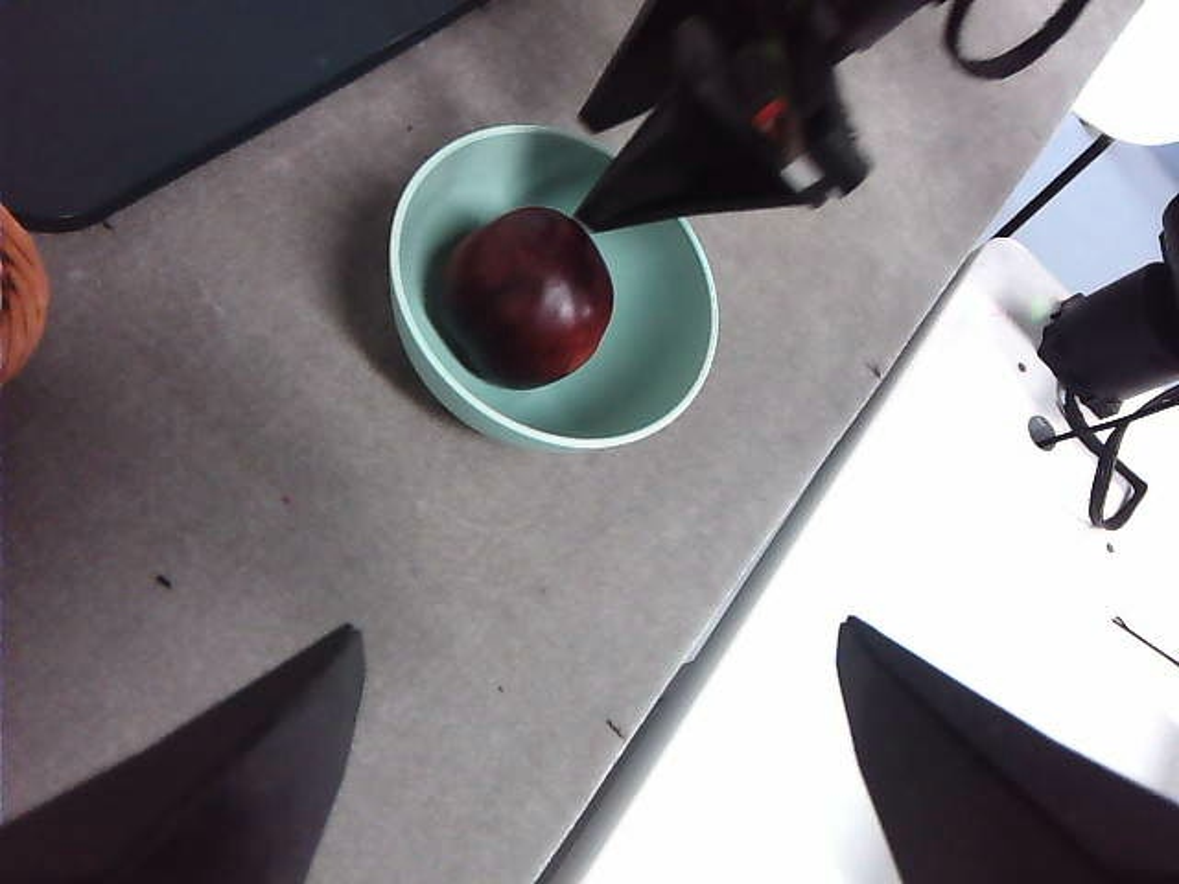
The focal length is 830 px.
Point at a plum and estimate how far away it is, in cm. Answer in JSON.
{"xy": [529, 297], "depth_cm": 28.0}
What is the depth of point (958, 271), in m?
0.475
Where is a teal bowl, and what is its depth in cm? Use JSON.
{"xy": [654, 352], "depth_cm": 32.7}
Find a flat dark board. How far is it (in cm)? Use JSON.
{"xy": [150, 94], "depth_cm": 29.6}
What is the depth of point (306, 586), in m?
0.276
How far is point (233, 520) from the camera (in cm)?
27.2
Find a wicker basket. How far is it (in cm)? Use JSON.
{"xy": [10, 297], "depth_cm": 20.6}
